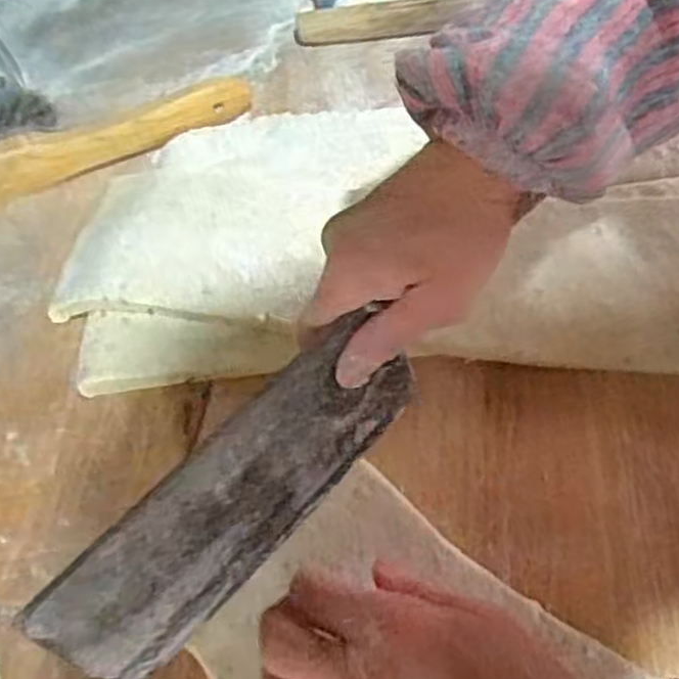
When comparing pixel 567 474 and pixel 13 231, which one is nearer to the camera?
pixel 567 474

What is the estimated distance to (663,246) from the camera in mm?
436

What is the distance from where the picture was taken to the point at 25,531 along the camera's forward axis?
0.436m

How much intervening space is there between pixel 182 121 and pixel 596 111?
359 mm

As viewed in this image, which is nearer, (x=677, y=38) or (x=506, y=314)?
(x=677, y=38)

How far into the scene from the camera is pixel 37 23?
2.312ft

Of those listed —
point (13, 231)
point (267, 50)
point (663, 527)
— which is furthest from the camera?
point (267, 50)

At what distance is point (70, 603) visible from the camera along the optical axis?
0.995 ft

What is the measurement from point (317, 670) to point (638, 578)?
0.508ft

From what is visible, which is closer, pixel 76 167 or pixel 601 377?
pixel 601 377

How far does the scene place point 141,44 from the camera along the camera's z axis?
678 millimetres

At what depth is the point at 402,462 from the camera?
41.9 centimetres

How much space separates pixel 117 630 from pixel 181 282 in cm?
20.7

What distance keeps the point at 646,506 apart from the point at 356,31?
42.9cm

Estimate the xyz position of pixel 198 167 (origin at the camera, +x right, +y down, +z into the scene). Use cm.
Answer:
(-8.8, -11.4, 54.9)

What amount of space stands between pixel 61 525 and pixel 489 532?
20.9cm

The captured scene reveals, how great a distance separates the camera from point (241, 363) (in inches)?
18.19

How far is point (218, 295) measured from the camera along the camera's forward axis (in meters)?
0.474

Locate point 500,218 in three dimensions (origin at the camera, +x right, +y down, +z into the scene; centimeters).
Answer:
(6.6, -4.9, 31.8)

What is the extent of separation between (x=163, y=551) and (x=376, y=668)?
95 mm

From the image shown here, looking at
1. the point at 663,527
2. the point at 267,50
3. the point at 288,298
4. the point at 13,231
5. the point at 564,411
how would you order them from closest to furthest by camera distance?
the point at 663,527
the point at 564,411
the point at 288,298
the point at 13,231
the point at 267,50

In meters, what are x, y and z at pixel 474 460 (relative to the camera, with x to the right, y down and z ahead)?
(0.071, 0.062, 0.412)

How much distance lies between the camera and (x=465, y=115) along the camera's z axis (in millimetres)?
308
